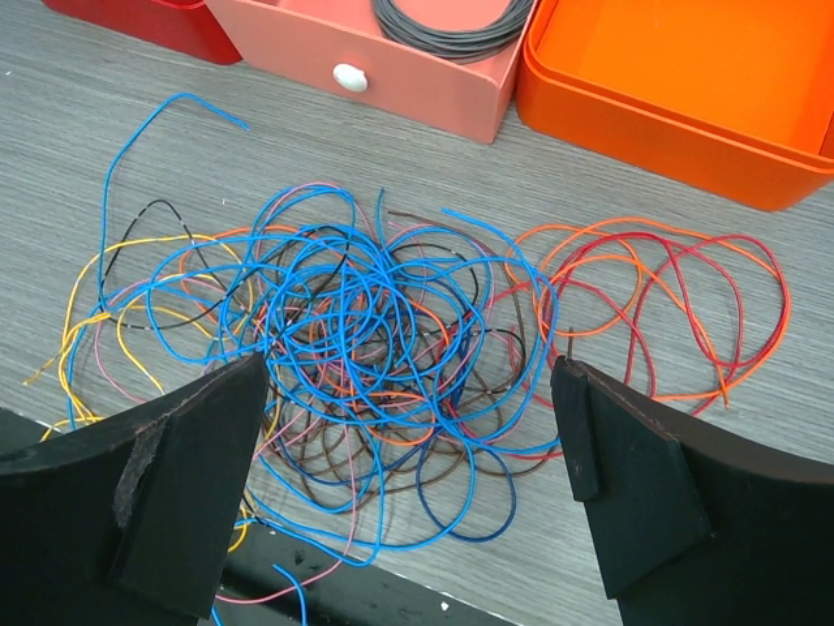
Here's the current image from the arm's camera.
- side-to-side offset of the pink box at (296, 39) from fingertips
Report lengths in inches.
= 2.8 left
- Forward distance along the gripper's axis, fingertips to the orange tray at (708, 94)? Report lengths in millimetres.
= 227
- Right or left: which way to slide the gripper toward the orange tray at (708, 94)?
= right
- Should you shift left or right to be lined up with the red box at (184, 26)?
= left
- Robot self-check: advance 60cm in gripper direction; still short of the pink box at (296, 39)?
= No
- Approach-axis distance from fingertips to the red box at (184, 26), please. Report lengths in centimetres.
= 26.4
